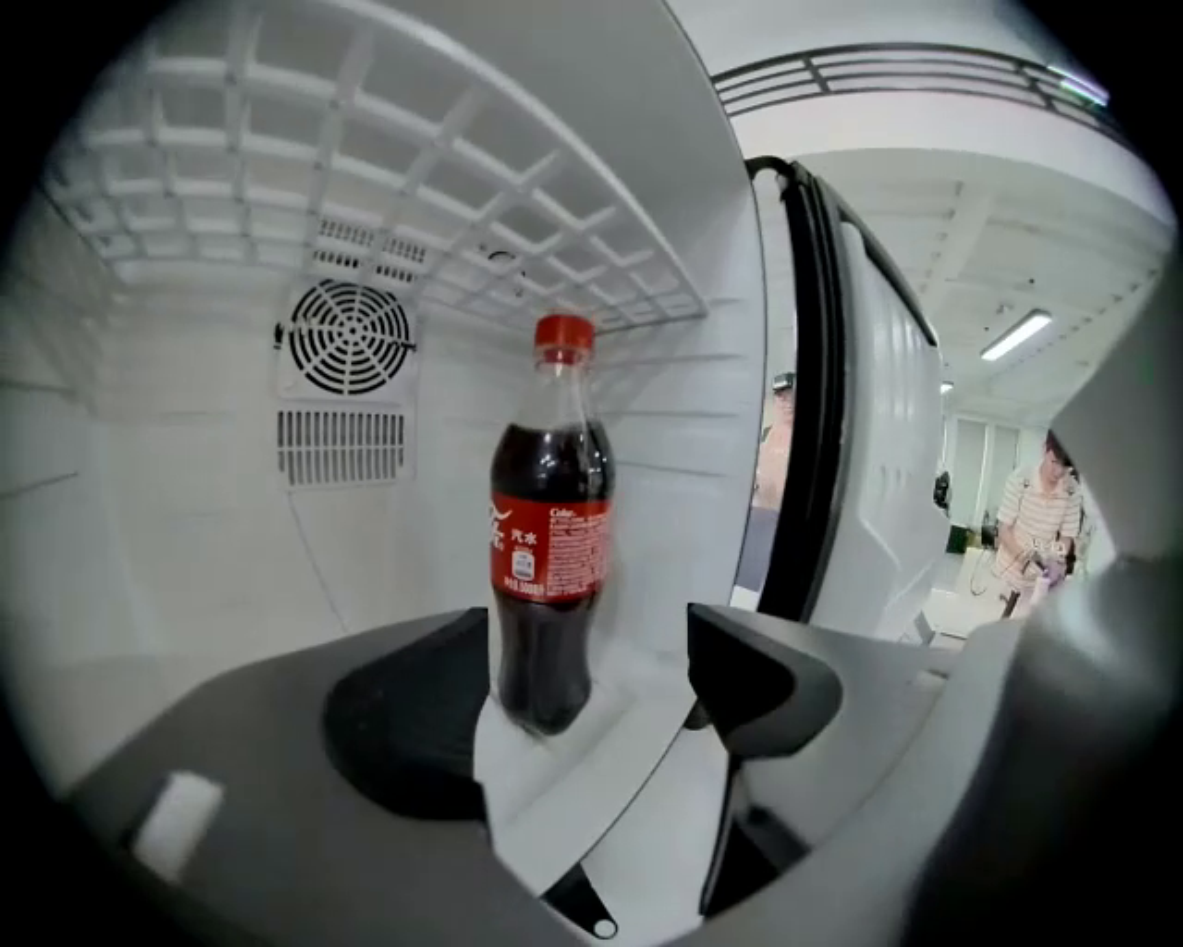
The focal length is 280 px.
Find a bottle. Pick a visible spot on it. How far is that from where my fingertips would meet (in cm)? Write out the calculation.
Where the fingertips would meet: at (611, 601), depth ≈ 11.0 cm
Bottle: at (551, 461), depth ≈ 11.7 cm
Ahead = object depth - fingertip depth = 11.7 - 11.0 = 0.7 cm
Right of the fingertips ≈ -2.5 cm
Down from the fingertips ≈ -5.8 cm
Distance = √(ahead² + right² + down²) = √(0.7² + (-2.5)² + (-5.8)²) = 6.4 cm
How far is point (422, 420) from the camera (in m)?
0.20
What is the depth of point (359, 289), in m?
0.13
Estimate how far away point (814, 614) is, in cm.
16.2
